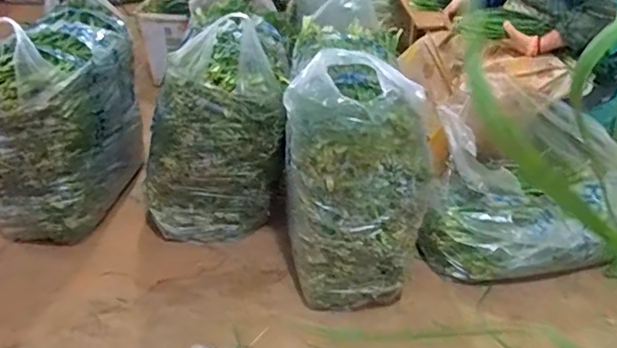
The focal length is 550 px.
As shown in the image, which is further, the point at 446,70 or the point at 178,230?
the point at 446,70

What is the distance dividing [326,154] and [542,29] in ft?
2.95

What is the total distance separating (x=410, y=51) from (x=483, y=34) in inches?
16.61

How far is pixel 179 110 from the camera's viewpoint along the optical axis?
4.819 ft

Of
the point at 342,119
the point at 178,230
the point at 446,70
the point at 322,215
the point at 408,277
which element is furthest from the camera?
the point at 446,70

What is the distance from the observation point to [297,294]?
1.48 metres

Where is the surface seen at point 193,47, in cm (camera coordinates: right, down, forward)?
(-28.7, -31.6, 138.2)

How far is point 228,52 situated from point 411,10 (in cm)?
116.2

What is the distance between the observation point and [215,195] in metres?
1.62

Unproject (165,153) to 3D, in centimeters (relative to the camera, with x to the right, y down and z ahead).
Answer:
(-40.5, -5.7, 156.1)

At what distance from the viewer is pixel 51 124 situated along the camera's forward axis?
4.737ft

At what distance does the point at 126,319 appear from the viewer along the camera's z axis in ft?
4.60

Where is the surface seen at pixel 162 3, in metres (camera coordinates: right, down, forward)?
(-0.687, -0.798, 2.587)

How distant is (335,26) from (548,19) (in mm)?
649

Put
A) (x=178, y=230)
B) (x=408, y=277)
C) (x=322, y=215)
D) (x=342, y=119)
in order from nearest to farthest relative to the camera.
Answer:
(x=342, y=119), (x=322, y=215), (x=408, y=277), (x=178, y=230)

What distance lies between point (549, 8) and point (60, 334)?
1629 millimetres

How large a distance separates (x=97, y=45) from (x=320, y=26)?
25.50 inches

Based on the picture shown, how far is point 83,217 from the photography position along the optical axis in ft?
5.24

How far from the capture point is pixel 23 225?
1612mm

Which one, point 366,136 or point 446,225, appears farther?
point 446,225

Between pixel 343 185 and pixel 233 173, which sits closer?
pixel 343 185

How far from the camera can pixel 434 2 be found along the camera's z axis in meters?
2.33

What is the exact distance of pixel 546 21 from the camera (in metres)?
1.66
